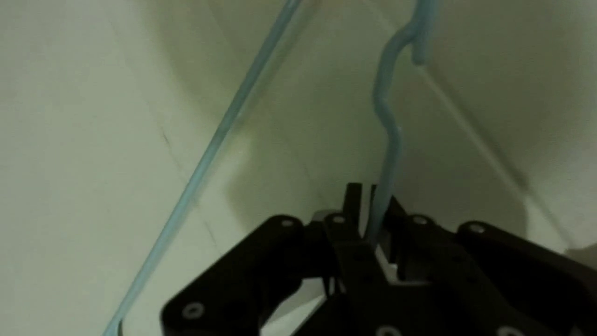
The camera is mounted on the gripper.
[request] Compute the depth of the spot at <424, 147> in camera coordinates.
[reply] 6.7in
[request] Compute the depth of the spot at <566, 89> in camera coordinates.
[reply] 5.7in
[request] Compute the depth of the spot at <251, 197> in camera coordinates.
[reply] 8.6in
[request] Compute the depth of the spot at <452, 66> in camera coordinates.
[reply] 6.5in
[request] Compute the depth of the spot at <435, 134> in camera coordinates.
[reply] 6.6in
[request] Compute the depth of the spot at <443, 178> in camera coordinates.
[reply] 6.6in
